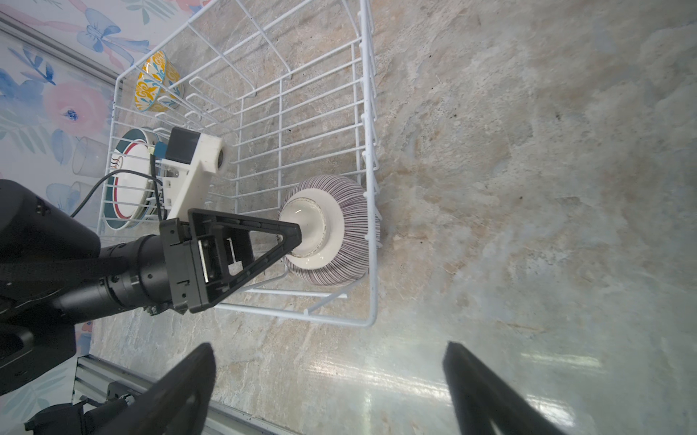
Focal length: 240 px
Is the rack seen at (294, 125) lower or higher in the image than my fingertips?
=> Higher.
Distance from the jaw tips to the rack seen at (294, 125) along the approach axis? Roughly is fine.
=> About 0.30 metres.
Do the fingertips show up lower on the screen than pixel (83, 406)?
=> No.
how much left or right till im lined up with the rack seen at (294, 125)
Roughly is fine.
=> Left: 0.05 metres.
